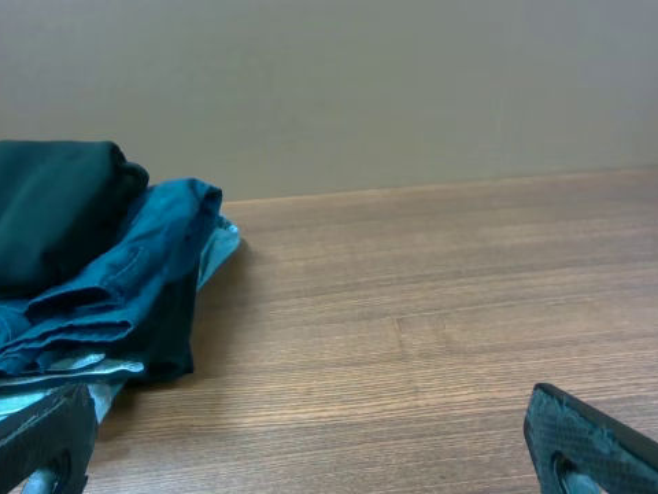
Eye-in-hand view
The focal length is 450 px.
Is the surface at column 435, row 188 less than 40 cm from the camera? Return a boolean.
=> false
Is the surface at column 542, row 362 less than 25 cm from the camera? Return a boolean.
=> false
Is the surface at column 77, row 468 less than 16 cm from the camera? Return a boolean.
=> true
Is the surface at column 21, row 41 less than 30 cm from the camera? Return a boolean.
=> false
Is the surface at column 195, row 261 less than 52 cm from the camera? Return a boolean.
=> true
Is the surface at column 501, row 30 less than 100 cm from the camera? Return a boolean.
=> true
